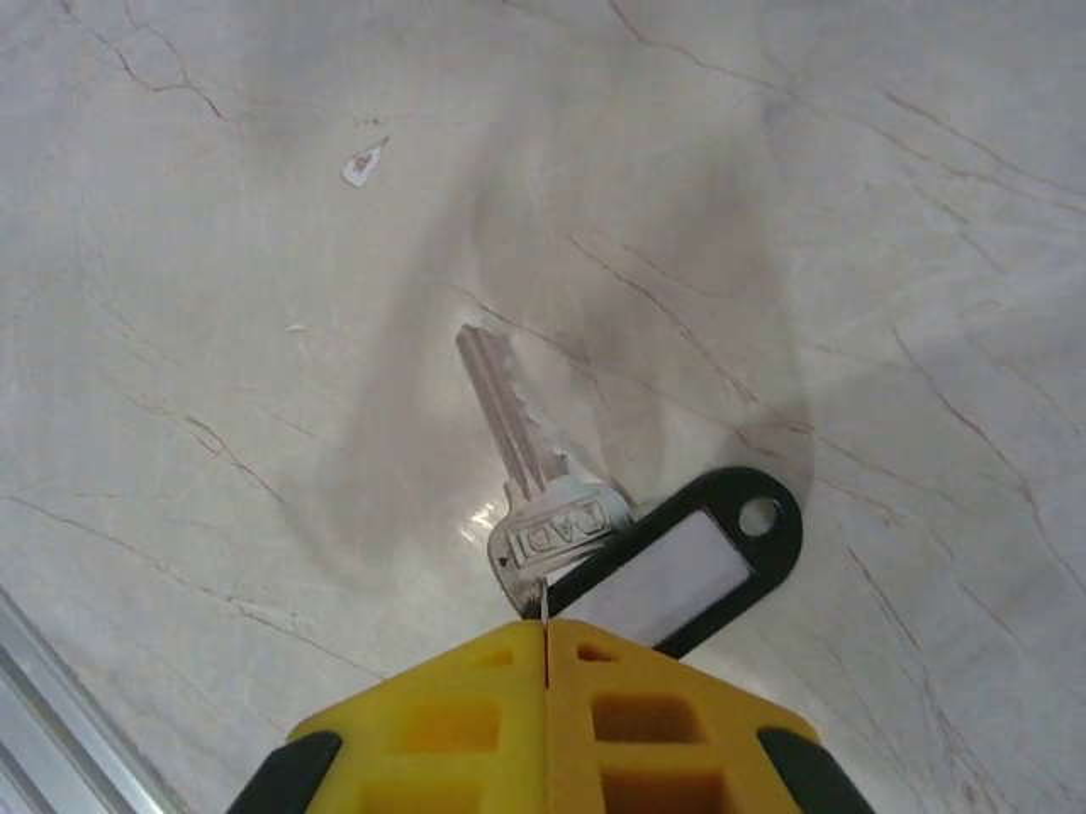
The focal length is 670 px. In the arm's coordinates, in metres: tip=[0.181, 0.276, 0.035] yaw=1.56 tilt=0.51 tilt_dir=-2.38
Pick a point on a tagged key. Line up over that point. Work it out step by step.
Tagged key: pixel (518, 460)
Where the gripper would land: (582, 614)
Error right in the picture ≈ -0.014 m
Error up in the picture ≈ 0.024 m
Picture right, in the arm's axes = (cos(yaw), sin(yaw)) = (cos(1.56), sin(1.56)) = (0.011, 1.000)
Picture up, in the arm's axes = (-sin(yaw), cos(yaw)) = (-1.000, 0.011)
Move = error right * picture right + error up * picture up = -0.014 * (0.011, 1.000) + 0.024 * (-1.000, 0.011) = (-0.024, -0.014) m
Goal = tip + move = (0.181, 0.276) + (-0.024, -0.014) = (0.157, 0.262) m
Length of the move = sqrt((-0.024)^2 + (-0.014)^2) = 0.028 m
Lined up to begin with (within 0.02 m)? 0.028 >= 0.02, so no
